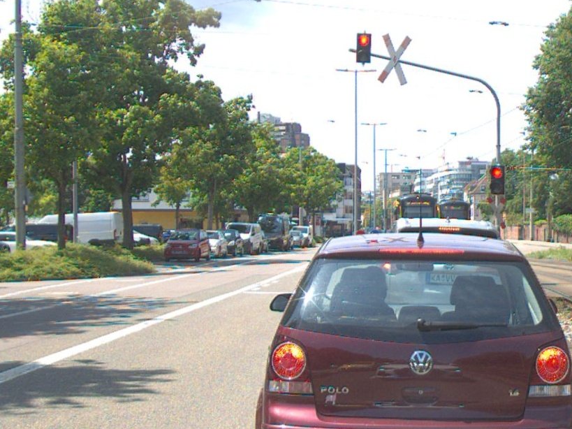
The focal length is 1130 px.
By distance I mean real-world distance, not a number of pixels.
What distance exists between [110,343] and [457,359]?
10.3 meters

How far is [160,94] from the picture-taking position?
52.0 metres

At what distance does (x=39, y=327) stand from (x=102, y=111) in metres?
31.3

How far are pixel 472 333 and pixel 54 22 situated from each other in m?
38.9

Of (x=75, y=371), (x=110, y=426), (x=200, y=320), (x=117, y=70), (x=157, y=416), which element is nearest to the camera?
(x=110, y=426)

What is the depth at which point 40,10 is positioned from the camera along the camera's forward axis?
142ft

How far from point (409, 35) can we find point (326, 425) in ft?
83.4

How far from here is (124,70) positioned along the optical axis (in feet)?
164

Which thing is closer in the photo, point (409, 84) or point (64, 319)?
point (64, 319)

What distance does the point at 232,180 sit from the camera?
240ft

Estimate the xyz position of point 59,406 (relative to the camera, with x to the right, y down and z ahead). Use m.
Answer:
(-1.88, 1.53, 9.75)

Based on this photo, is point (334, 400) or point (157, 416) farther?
point (157, 416)

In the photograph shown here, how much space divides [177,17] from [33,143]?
38.3 ft

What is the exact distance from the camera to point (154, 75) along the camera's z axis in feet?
166

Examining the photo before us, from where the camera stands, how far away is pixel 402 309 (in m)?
6.34

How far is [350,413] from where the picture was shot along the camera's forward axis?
17.1 feet

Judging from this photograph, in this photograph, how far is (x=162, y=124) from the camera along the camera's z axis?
4862cm

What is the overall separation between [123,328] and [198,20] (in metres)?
36.5

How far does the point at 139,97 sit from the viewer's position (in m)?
52.2

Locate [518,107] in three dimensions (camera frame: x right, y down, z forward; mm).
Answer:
(16386, -7178, 78459)

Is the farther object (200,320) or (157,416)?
(200,320)

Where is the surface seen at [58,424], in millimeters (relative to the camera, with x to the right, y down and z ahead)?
(-1725, 1530, 8881)

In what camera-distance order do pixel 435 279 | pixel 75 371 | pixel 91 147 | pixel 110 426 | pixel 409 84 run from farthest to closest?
pixel 91 147
pixel 409 84
pixel 75 371
pixel 110 426
pixel 435 279
